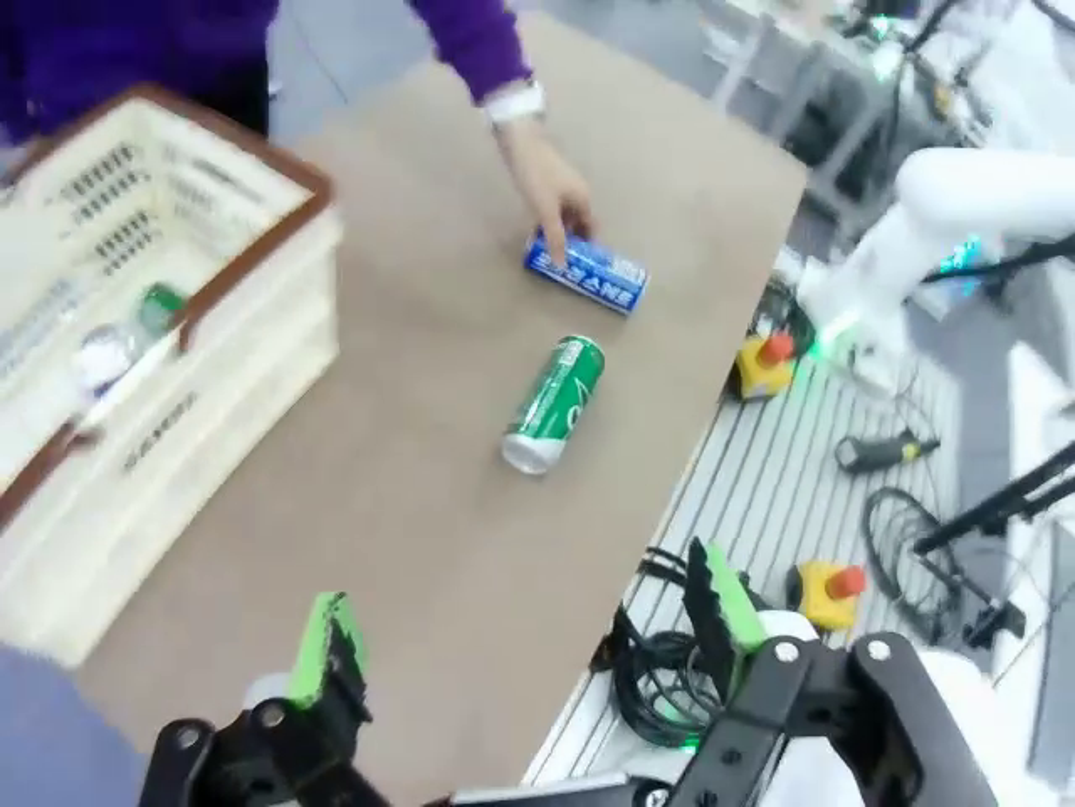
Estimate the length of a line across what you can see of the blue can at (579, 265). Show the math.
True size ≈ 13.5 cm
Endpoints: (530, 242), (642, 295)
Size in the image = √((642 - 530)² + (295 - 242)²) = 124 px
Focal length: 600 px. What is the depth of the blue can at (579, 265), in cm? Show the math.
Depth = focal length × true size / size in the image = 600 × 13.5 / 124 = 65.3 cm
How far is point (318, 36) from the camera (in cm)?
189.1
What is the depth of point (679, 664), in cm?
60.0
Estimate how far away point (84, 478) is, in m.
0.271
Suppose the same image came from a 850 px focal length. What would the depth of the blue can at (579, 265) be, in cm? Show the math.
Depth = focal length × true size / size in the image = 850 × 13.5 / 124 = 92.5 cm
